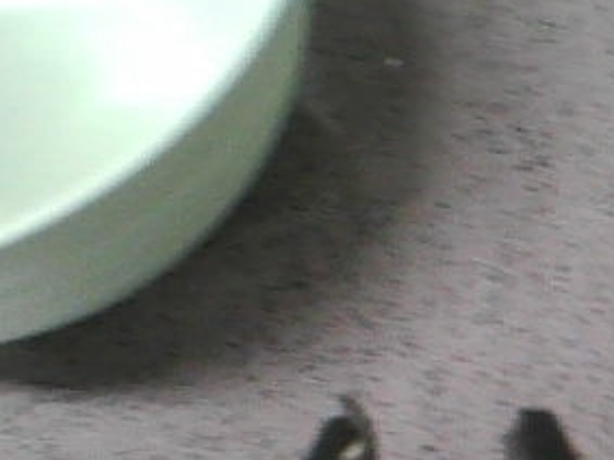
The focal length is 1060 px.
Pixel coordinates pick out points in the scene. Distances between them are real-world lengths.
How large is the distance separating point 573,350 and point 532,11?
0.403 ft

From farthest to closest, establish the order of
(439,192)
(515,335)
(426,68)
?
(426,68) > (439,192) > (515,335)

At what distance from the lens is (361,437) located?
10.9cm

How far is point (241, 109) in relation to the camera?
236 millimetres

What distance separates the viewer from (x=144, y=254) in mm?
251

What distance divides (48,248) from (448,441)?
11.3cm

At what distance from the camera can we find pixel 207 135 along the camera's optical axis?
0.747 ft

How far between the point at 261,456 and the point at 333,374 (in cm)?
2.8

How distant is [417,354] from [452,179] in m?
0.058

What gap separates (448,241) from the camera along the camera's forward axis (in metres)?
0.303

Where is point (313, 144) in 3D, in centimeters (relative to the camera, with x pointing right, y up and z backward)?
(0.2, 2.7, -32.9)

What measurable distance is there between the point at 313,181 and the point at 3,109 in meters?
0.101

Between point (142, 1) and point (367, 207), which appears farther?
point (142, 1)

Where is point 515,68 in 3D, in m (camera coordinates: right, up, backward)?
(0.066, 0.052, -0.332)

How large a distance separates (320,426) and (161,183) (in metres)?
0.089

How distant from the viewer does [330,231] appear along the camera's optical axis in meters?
0.312

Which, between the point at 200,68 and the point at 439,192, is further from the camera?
the point at 200,68

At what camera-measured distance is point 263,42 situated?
228 mm

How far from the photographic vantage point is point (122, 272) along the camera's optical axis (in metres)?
0.252

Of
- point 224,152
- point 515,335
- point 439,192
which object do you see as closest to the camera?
point 224,152

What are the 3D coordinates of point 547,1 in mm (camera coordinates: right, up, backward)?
(80, 76, -345)

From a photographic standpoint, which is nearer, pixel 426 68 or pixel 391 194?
pixel 391 194

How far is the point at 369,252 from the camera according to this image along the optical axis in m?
0.306
